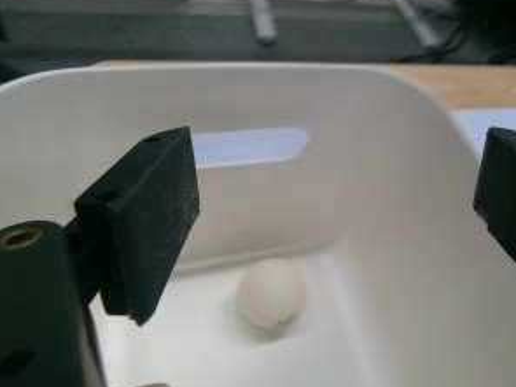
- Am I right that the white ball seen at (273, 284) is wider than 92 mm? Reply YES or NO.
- NO
